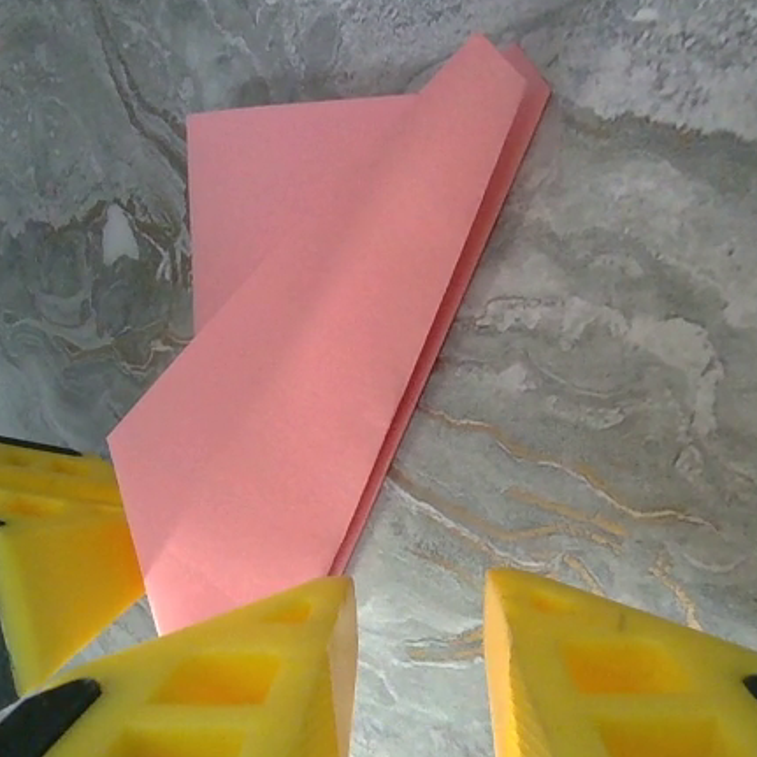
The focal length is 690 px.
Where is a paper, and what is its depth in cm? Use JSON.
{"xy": [346, 213], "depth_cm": 13.4}
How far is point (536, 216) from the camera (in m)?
0.112
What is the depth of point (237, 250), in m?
0.162
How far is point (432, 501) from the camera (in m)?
0.133
